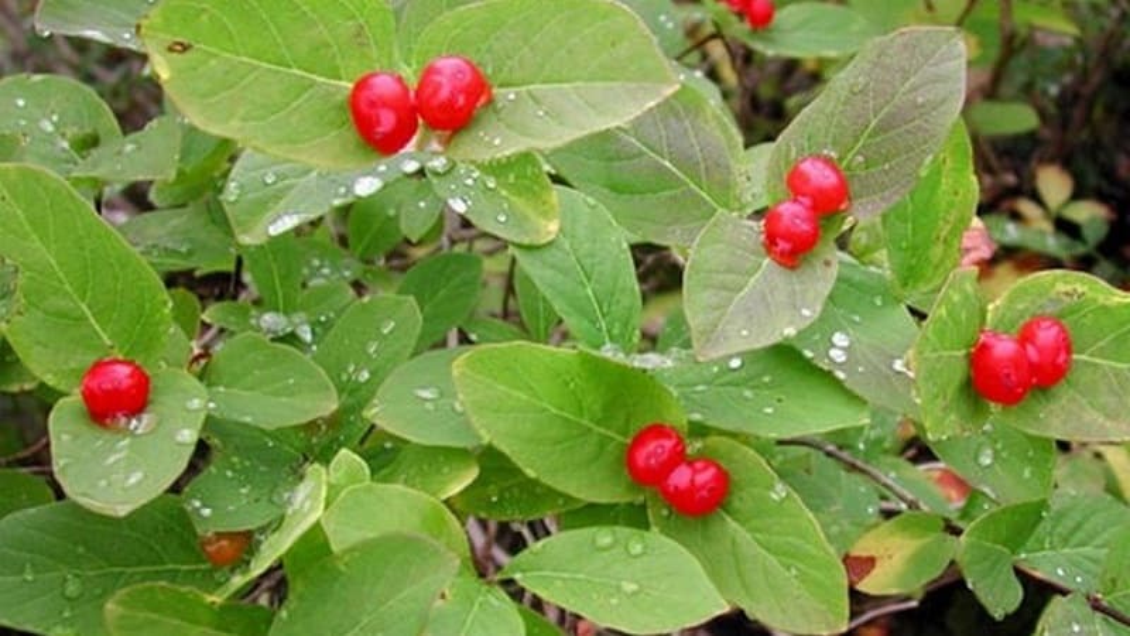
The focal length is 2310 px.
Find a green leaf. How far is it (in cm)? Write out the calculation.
Position in the image: (561, 414)
Edge pixels: (454, 372), (677, 426)
Span in pixels = sqrt((677 - 454)^2 + (426 - 372)^2) = 229 px
Actual span ≈ 2.4 cm
Depth = focal length * actual span / span in pixels = 2310 * 2.4 / 229 = 24.2 cm
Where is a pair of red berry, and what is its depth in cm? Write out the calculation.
Position in the image: (428, 102)
Edge pixels: (353, 120), (489, 82)
Span in pixels = sqrt((489 - 353)^2 + (120 - 82)^2) = 141 px
Actual span ≈ 1.5 cm
Depth = focal length * actual span / span in pixels = 2310 * 1.5 / 141 = 24.6 cm
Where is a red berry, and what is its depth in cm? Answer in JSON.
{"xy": [383, 112], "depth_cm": 24.0}
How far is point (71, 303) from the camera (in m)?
0.24
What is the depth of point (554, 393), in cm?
23.6
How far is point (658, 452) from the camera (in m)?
0.24
